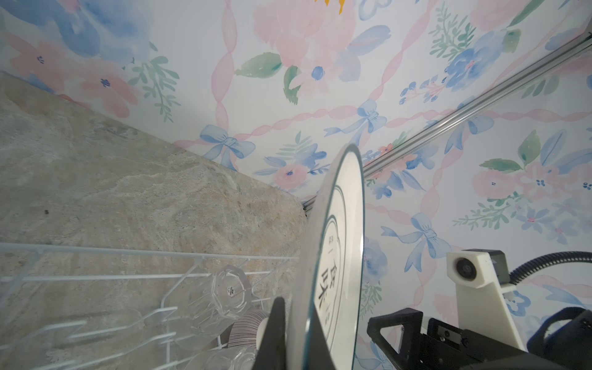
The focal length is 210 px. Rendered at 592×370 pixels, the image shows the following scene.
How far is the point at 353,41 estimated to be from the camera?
0.41 m

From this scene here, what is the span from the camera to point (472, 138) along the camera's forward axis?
0.67m

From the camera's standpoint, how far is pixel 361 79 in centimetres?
48.9

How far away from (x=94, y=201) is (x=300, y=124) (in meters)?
0.43

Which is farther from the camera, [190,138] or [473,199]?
[473,199]

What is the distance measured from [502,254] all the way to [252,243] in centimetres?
44.9

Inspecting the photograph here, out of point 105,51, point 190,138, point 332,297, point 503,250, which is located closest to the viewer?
point 332,297

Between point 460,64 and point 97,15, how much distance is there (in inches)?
29.64

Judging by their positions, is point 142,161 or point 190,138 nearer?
point 142,161

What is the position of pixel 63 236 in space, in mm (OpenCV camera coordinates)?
(-283, 54, 257)

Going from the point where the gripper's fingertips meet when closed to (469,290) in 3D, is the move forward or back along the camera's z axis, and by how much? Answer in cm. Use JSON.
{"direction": "forward", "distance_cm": 11.8}

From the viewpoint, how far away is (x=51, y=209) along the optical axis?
0.26m

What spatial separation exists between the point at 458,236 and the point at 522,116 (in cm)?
37.9

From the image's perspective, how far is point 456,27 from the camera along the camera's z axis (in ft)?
1.49

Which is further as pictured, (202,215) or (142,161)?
(202,215)

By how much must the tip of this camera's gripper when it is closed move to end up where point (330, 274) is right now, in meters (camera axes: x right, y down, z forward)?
(0.029, 0.007, 0.056)

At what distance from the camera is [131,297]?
0.28 meters

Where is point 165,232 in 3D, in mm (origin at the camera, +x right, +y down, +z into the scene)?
(-219, 68, 360)

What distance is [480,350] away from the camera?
189 mm

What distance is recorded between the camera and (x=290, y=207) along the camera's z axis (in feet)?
2.56

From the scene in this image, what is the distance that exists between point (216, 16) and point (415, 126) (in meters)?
0.67

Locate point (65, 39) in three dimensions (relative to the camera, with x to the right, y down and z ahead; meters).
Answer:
(-0.307, -0.192, 0.282)

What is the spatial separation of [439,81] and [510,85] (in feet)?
0.88

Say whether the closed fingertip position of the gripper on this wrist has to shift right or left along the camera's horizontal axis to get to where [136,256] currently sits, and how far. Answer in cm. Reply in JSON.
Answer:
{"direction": "left", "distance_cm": 23.1}

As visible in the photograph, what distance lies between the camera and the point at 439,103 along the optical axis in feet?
2.10

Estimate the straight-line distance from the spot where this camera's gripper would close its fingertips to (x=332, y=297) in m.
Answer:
0.07

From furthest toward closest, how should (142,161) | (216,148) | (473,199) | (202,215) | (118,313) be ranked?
(473,199) → (216,148) → (202,215) → (142,161) → (118,313)
